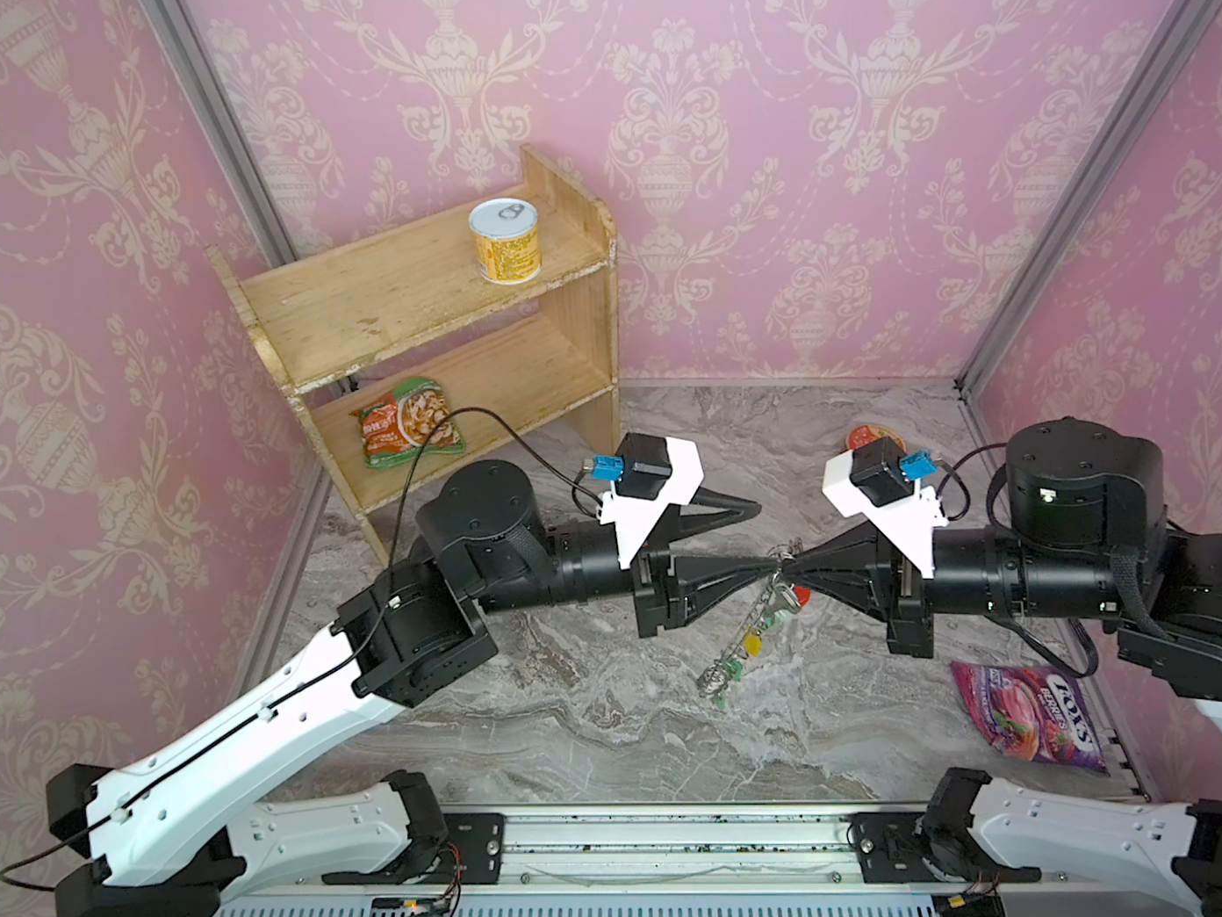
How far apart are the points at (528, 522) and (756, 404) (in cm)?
88.3
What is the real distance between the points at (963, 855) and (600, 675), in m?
0.447
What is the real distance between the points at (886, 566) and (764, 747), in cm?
49.1
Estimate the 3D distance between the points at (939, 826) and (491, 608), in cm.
53.7
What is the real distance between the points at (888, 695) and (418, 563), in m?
0.685
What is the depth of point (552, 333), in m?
1.013
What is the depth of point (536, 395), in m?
0.925
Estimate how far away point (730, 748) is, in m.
0.818
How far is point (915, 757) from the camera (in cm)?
81.3
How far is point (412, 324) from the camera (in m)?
0.698
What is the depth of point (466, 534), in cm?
37.3
